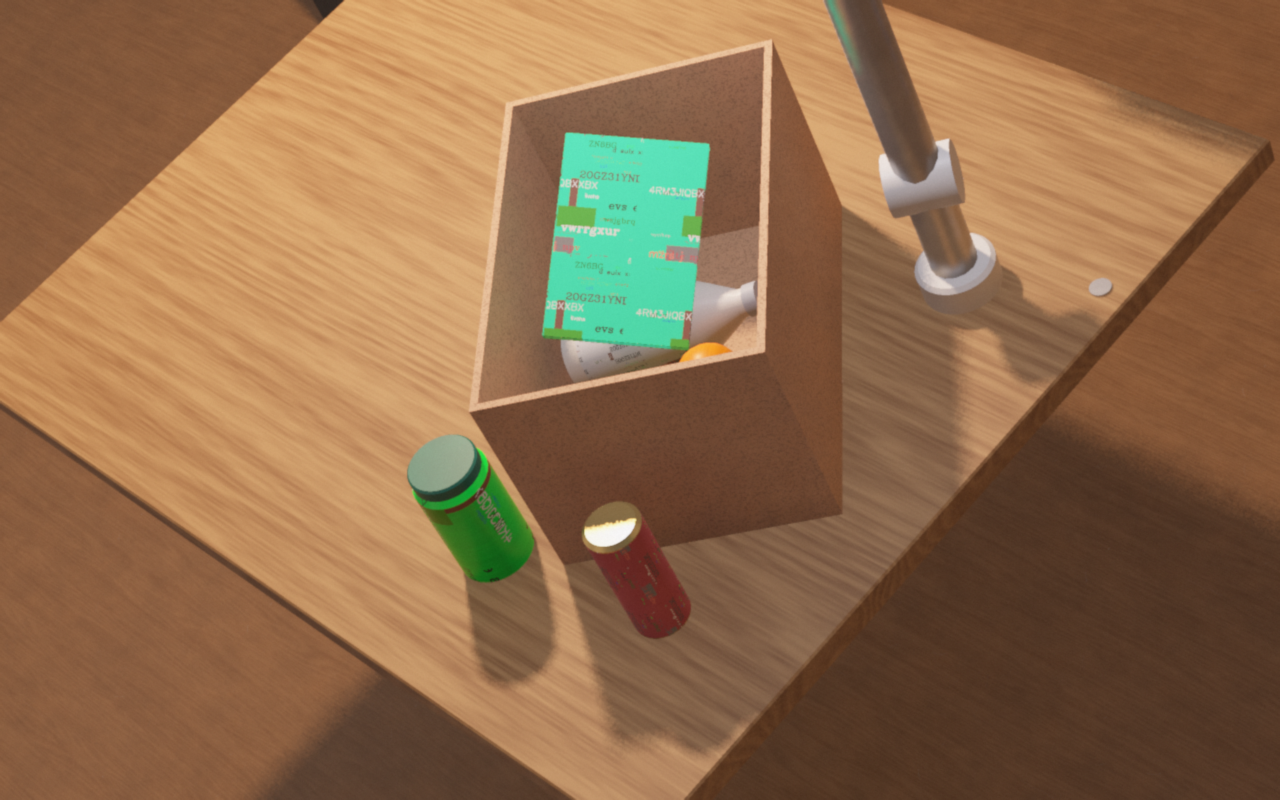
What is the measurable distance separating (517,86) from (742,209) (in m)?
0.401

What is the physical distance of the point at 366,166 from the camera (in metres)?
2.817

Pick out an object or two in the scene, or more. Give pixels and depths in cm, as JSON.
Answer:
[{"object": "book", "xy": [626, 241], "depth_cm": 231.8}, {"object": "coin", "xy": [1100, 287], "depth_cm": 233.7}]

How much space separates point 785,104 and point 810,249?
0.442 ft

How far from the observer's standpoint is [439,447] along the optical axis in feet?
7.557

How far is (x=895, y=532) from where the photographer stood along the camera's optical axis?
2242 mm

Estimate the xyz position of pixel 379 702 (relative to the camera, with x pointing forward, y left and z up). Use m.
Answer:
(3.358, 0.334, -0.387)

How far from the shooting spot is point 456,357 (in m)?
2.574

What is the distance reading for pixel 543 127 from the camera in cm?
245.6

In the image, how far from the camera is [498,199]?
2.359 m

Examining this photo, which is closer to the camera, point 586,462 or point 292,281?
point 586,462

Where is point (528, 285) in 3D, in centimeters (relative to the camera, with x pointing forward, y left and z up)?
(238.3, 10.1, 10.4)

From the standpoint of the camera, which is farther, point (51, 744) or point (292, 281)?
point (51, 744)

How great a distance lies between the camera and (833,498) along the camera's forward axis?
225.9 centimetres

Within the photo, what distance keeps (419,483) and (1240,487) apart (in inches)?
48.07

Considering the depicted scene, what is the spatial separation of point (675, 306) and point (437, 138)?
596 millimetres

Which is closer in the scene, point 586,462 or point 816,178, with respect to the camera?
point 586,462

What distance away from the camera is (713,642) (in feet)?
7.329
